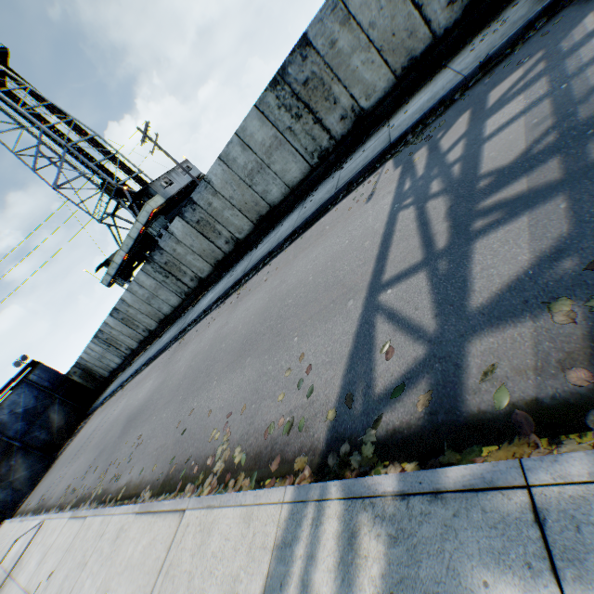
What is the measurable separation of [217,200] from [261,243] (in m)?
2.74

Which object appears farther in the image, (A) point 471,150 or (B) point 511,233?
(A) point 471,150

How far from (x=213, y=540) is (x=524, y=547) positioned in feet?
8.92

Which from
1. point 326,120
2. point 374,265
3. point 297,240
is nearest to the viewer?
point 374,265

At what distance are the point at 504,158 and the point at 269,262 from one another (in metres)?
7.32

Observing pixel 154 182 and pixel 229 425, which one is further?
pixel 154 182

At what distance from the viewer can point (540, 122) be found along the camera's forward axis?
3.59 metres

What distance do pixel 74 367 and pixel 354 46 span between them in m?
31.4

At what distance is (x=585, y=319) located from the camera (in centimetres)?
189

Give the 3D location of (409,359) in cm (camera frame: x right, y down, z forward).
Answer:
(105, 58, 276)

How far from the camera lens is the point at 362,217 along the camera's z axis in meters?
6.10

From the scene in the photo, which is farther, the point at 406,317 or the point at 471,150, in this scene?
the point at 471,150

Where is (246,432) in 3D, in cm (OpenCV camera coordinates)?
(-71, 188, 414)

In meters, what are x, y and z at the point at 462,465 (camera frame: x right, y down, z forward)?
(0.95, 0.97, 1.71)

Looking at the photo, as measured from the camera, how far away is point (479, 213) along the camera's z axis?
3.36 meters

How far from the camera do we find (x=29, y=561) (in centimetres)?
782

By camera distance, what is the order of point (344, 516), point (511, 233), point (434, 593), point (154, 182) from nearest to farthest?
1. point (434, 593)
2. point (344, 516)
3. point (511, 233)
4. point (154, 182)

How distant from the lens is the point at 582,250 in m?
2.19

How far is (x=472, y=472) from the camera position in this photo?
1643 millimetres

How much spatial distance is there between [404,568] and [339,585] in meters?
0.46

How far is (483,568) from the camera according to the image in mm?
1373

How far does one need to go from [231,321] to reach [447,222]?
6.57 m

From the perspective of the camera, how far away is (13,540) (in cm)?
1195
